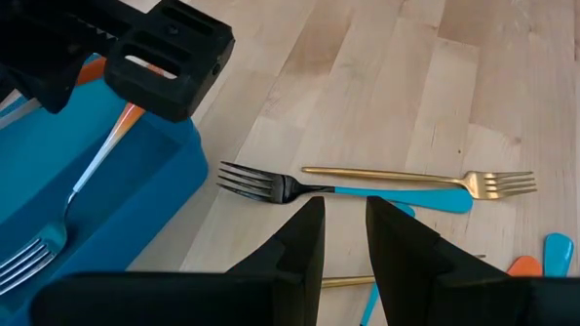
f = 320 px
Between the dark fork at (x=267, y=187) and the blue tray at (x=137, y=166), my fingertips are closest to the dark fork.
The gold fork at (x=488, y=184) lies to the gripper's right.
The orange-and-white handle is located 0.20m from the end effector's fingertips.
The axial distance from the jaws to the gold fork at (x=488, y=184) is 0.14m.
